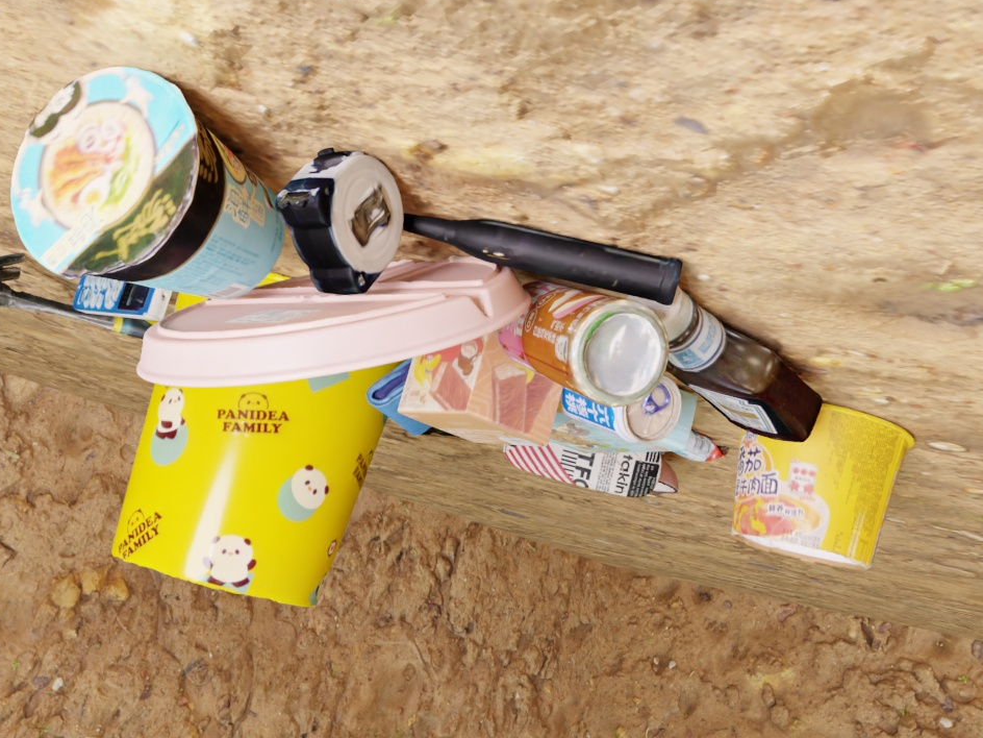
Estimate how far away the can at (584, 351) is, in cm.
56.4
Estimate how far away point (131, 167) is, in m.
0.47
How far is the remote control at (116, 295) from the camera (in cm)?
90.1
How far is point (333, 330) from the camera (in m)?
0.55
